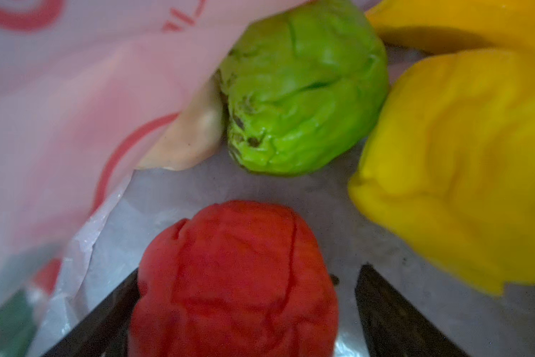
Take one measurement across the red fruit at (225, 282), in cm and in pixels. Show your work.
Actual size ≈ 6.8 cm
Endpoints: (138, 282), (332, 282)
Size in the image = 332 − 138 = 194 px
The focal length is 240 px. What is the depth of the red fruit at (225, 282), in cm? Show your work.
Depth = focal length × actual size / size in the image = 240 × 6.8 / 194 = 8.4 cm
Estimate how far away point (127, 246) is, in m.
0.146
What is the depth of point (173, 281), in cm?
7.9
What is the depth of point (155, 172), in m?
0.149
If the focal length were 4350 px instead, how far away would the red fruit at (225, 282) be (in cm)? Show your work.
Depth = focal length × actual size / size in the image = 4350 × 6.8 / 194 = 152.5 cm
